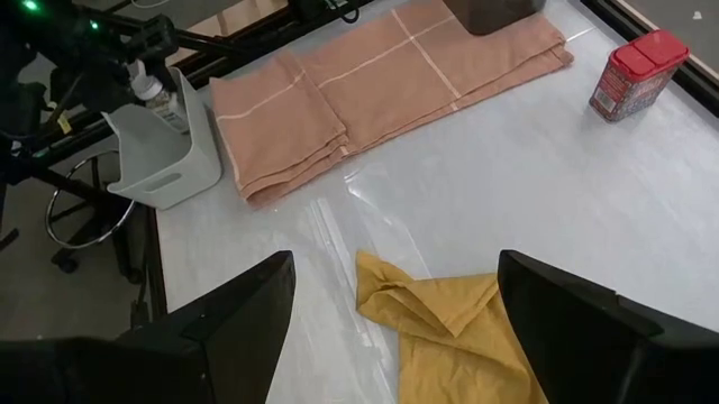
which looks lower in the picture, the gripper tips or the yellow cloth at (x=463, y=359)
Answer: The yellow cloth at (x=463, y=359).
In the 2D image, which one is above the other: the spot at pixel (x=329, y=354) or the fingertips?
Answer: The fingertips.
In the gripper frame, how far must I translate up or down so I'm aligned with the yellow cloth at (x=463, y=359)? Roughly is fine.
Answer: 23 cm down.
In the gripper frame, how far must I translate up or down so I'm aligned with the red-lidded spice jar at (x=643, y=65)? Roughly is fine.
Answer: 6 cm up.
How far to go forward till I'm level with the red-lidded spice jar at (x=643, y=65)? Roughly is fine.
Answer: About 31 cm.
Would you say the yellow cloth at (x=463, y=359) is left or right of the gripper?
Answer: Right.
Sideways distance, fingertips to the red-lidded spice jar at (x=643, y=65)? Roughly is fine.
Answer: 28 cm to the right.
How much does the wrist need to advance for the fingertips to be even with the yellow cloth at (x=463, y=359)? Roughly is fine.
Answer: About 20 cm.
